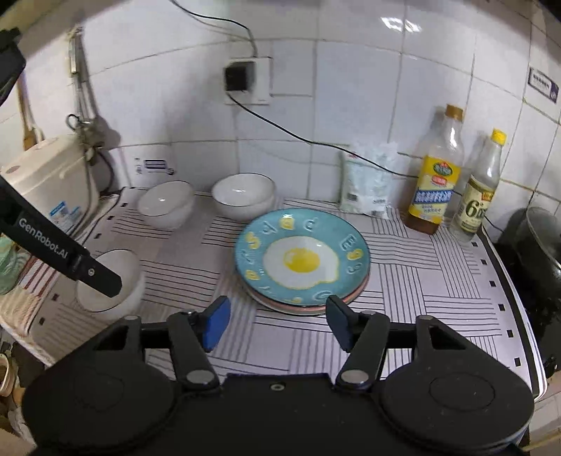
- pixel x=282, y=269 / pixel x=67, y=293 distance (cm): 40.0
- pixel x=356, y=108 depth (cm): 41.7
- pixel x=368, y=114 camera range (cm): 42.0
- viewer distance to pixel x=282, y=269 (cm): 38.9
- pixel x=473, y=337 distance from viewpoint (cm): 30.5
- pixel x=107, y=144 camera depth (cm): 53.2
- pixel x=229, y=365 depth estimate (cm): 30.2
- pixel x=67, y=293 depth from viewpoint (cm): 36.5
